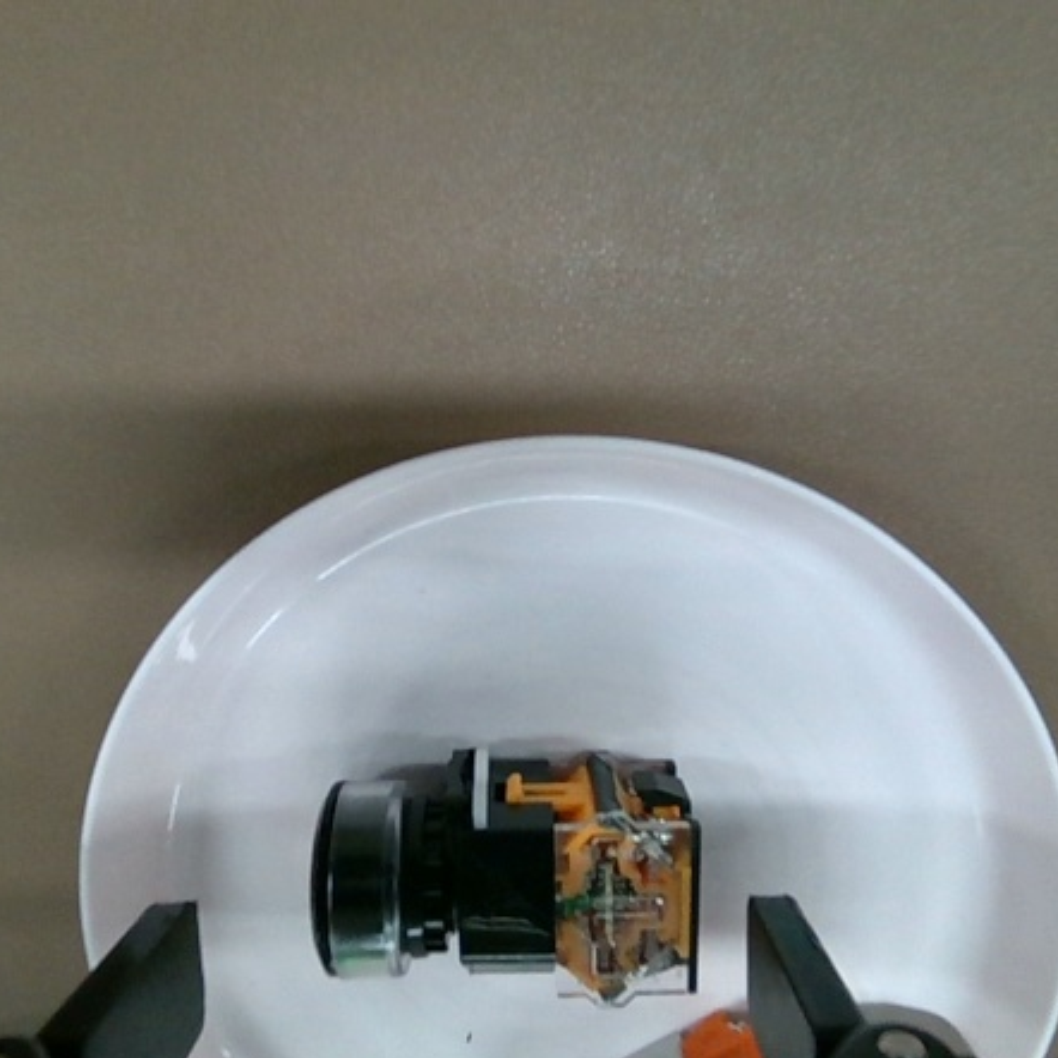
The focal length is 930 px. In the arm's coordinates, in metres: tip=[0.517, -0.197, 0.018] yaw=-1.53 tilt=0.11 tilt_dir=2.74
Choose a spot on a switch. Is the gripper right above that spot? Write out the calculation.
Switch: pixel (506, 891)
Where the gripper would land: (473, 915)
Offset right in the image ≈ 0.006 m
Offset up in the image ≈ 0.008 m
Image right, in the arm's axes = (cos(yaw), sin(yaw)) = (cos(-1.53), sin(-1.53)) = (0.041, -0.999)
Image up, in the arm's axes = (-sin(yaw), cos(yaw)) = (0.999, 0.041)
Move = offset right × image right + offset up × image up = 0.006 × (0.041, -0.999) + 0.008 × (0.999, 0.041) = (0.008, -0.006) m
New position = tip + move = (0.517, -0.197) + (0.008, -0.006) = (0.525, -0.203) m
Length of the move = √(0.008² + (-0.006)²) = 0.010 m
Lined up (within 0.02 m)? 0.010 < 0.02, so yes
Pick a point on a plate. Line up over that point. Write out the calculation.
Plate: pixel (602, 575)
Where the gripper would land: (473, 915)
Offset right in the image ≈ 0.023 m
Offset up in the image ≈ 0.057 m
Image right, in the arm's axes = (cos(yaw), sin(yaw)) = (cos(-1.53), sin(-1.53)) = (0.041, -0.999)
Image up, in the arm's axes = (-sin(yaw), cos(yaw)) = (0.999, 0.041)
Move = offset right × image right + offset up × image up = 0.023 × (0.041, -0.999) + 0.057 × (0.999, 0.041) = (0.058, -0.021) m
New position = tip + move = (0.517, -0.197) + (0.058, -0.021) = (0.575, -0.218) m
Length of the move = √(0.058² + (-0.021)²) = 0.062 m
Lined up to begin with (within 0.02 m)? 0.062 ≥ 0.02, so no
